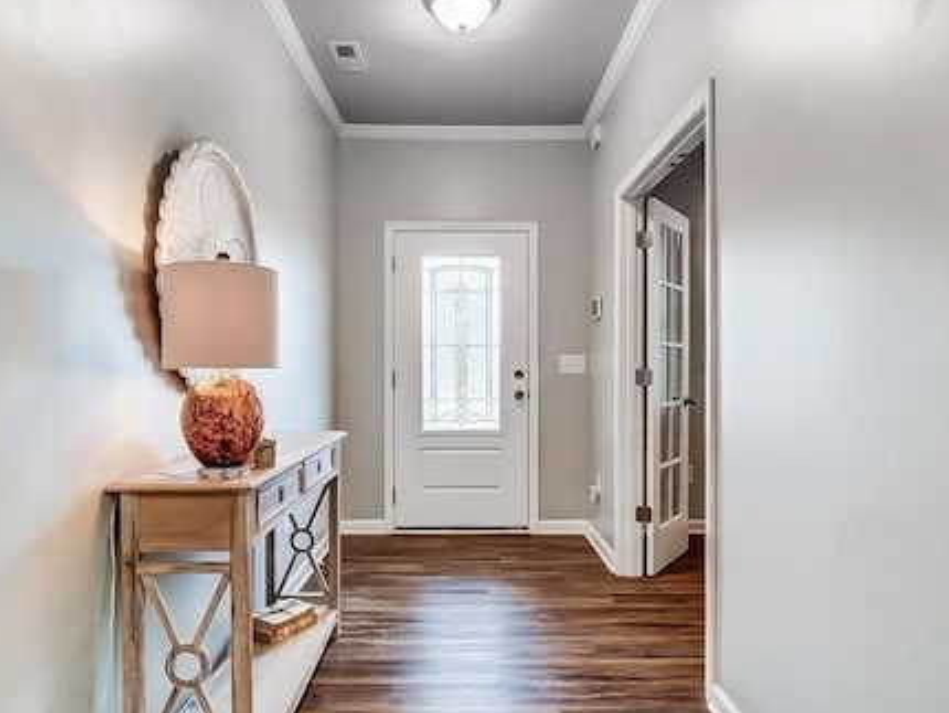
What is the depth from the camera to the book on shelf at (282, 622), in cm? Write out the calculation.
Edges: (253, 639), (316, 606)
Real size across the line of sight ≈ 26.2 cm
Size in pixels = √((316 − 253)² + (639 − 606)²) = 71 px
Focal length ≈ 680 px
Depth = focal length × real size ÷ size in pixels = 680 × 26.2 ÷ 71 = 250.9 cm
